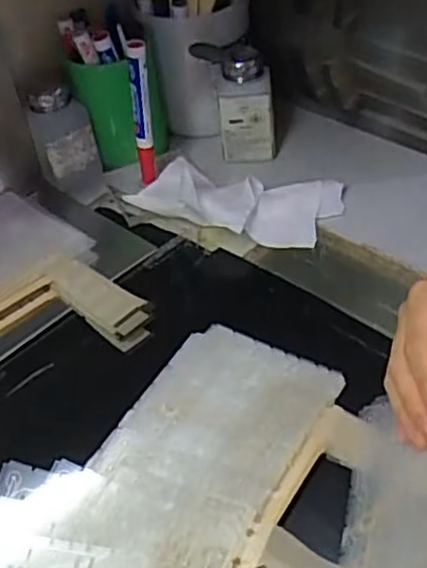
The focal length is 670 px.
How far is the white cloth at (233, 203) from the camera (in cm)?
61.1
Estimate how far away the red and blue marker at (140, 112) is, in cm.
61.6
